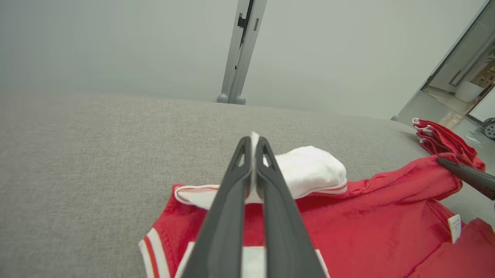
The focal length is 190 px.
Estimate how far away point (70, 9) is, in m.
0.427
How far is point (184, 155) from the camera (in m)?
0.235
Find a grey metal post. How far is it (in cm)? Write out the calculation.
Position in the image: (240, 50)
Edges: (229, 48), (252, 53)
Size in the image = √((252 − 229)² + (53 − 48)²) = 24 px
True size ≈ 7.9 cm
Distance from the camera = focal length × true size ÷ size in the image = 190 × 7.9 ÷ 24 = 62.5 cm
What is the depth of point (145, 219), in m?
0.166
